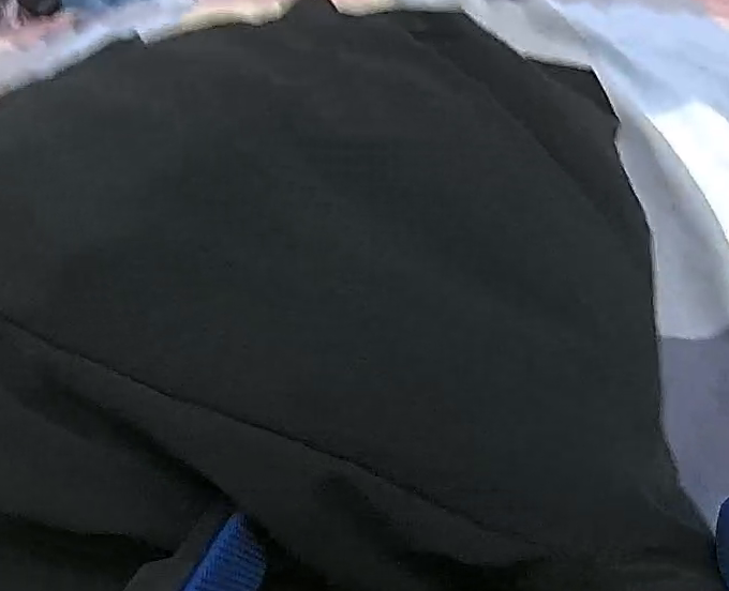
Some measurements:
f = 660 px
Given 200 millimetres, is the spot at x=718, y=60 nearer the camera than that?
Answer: no
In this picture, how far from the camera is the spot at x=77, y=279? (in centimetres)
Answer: That's 13.1 centimetres.
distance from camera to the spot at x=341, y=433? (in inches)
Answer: 4.5 inches from the camera.
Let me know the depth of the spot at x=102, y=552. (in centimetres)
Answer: Close to 11.5 centimetres.
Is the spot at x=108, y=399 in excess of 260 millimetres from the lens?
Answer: no
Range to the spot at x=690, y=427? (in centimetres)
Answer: 17.5 centimetres from the camera.
